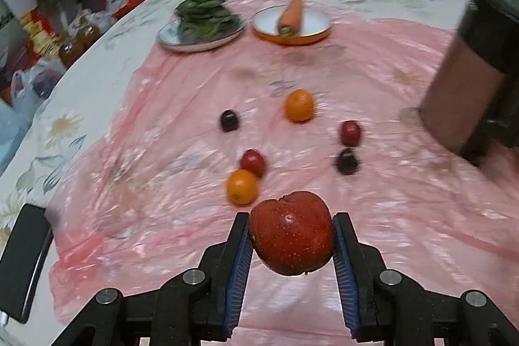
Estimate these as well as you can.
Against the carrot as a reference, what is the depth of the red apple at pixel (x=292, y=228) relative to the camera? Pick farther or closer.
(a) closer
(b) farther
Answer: a
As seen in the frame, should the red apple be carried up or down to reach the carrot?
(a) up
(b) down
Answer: a
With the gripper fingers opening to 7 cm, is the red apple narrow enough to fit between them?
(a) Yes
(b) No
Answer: a
